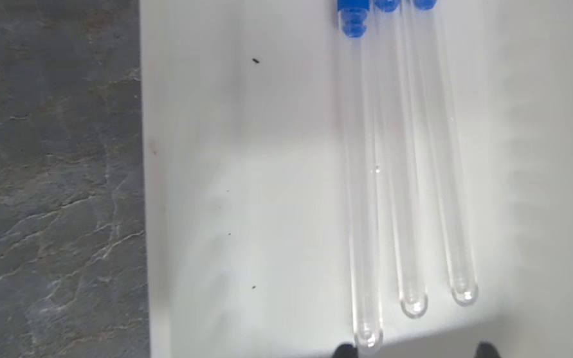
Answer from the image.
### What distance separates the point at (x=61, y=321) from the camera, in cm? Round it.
The depth of the point at (x=61, y=321) is 22 cm.

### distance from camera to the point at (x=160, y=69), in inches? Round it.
The point at (x=160, y=69) appears at a camera distance of 6 in.

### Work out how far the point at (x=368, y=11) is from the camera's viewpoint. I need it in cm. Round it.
The camera sees the point at (x=368, y=11) at a depth of 20 cm.

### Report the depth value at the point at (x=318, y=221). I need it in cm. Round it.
From the viewpoint of this photo, the point at (x=318, y=221) is 21 cm away.

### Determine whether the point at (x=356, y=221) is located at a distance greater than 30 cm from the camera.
No

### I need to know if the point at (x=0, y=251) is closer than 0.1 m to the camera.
No

